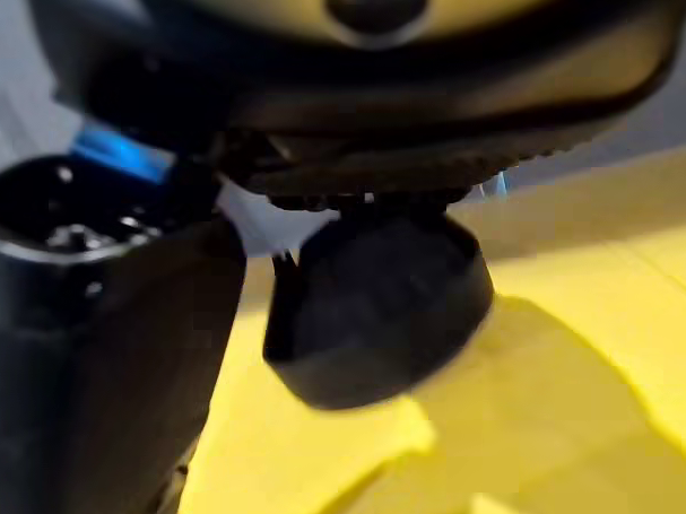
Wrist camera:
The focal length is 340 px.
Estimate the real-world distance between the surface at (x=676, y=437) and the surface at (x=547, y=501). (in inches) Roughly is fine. 2
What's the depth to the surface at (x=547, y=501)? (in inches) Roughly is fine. 4
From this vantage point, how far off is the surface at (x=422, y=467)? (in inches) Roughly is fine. 5
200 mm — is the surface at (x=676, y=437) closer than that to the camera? yes
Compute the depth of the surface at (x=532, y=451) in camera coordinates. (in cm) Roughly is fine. 11
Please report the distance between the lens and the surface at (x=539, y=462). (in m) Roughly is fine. 0.11
